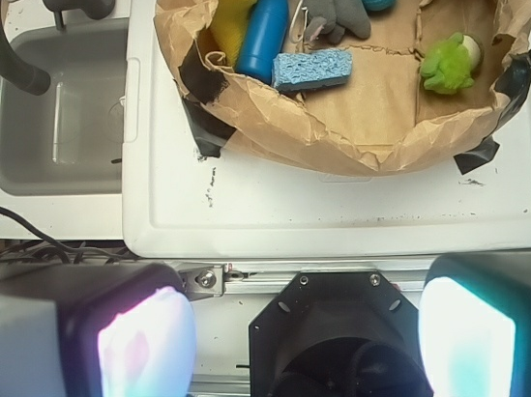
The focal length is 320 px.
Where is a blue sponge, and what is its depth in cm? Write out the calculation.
Location: (323, 69)
Edges: (273, 73), (351, 67)
Apparent size = √((351 − 273)² + (73 − 67)²) = 78 px
Actual size ≈ 6.7 cm
Distance from the camera = focal length × actual size / apparent size = 320 × 6.7 / 78 = 27.5 cm
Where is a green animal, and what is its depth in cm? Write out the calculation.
Location: (450, 60)
Edges: (441, 94), (458, 32)
Apparent size = √((458 − 441)² + (94 − 32)²) = 64 px
Actual size ≈ 5.5 cm
Distance from the camera = focal length × actual size / apparent size = 320 × 5.5 / 64 = 27.5 cm
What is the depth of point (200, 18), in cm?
18.8
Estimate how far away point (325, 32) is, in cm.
27.7
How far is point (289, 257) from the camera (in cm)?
28.5
